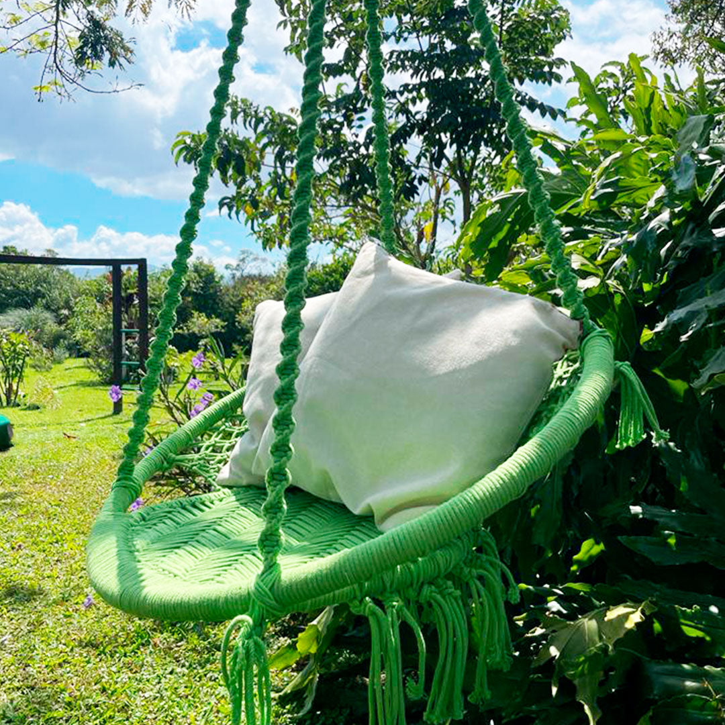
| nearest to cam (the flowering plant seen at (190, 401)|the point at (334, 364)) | the point at (334, 364) |
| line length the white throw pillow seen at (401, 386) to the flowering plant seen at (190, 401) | 176 cm |
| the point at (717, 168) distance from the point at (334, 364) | 64 cm |
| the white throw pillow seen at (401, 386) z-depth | 164 cm |
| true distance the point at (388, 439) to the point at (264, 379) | 38 cm |
